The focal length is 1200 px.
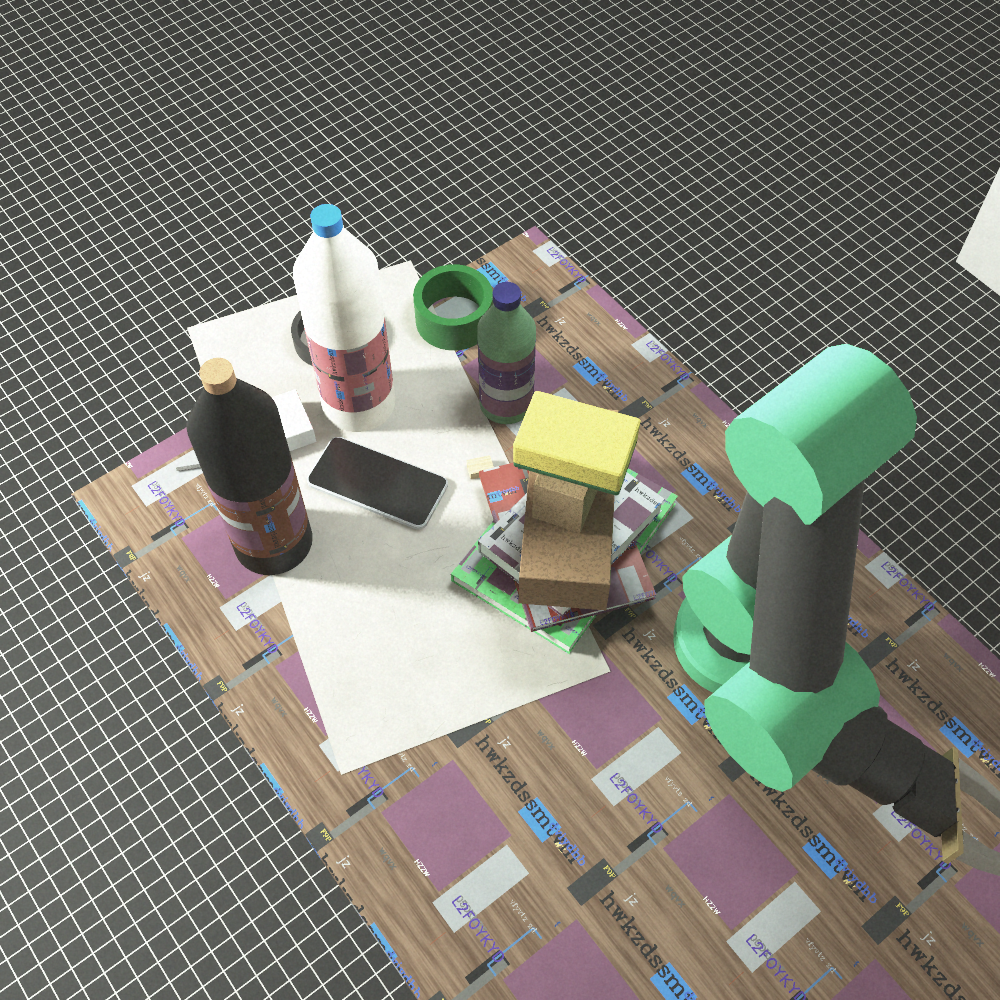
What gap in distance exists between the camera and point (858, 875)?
1154 mm

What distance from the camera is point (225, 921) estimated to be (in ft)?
6.054

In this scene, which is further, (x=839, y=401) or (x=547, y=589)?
(x=547, y=589)

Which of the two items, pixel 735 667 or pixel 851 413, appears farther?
pixel 735 667

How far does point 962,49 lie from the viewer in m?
2.883

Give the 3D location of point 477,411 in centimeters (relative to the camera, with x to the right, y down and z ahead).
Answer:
(-2.7, -10.6, 143.7)

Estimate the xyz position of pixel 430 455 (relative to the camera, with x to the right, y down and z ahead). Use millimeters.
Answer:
(-81, -52, 1404)

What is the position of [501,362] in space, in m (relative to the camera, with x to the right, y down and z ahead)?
(0.002, -0.151, 1.326)

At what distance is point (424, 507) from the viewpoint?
135.8cm

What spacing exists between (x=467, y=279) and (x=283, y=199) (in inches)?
50.30

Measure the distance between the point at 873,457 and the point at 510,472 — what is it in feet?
1.717

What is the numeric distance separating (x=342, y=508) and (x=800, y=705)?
59.9 cm

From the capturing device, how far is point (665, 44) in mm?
2896

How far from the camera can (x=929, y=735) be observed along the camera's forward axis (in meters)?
1.227

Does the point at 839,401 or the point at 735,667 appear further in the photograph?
the point at 735,667

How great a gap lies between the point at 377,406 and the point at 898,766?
0.699 metres

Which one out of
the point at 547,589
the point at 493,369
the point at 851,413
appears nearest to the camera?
the point at 851,413

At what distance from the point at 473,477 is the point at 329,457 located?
169mm

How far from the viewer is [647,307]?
2473 millimetres

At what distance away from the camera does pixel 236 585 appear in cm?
131.8

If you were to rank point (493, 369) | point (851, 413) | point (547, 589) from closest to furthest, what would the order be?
1. point (851, 413)
2. point (547, 589)
3. point (493, 369)

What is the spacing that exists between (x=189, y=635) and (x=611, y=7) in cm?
224.6

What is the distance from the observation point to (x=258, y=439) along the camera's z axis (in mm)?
1126
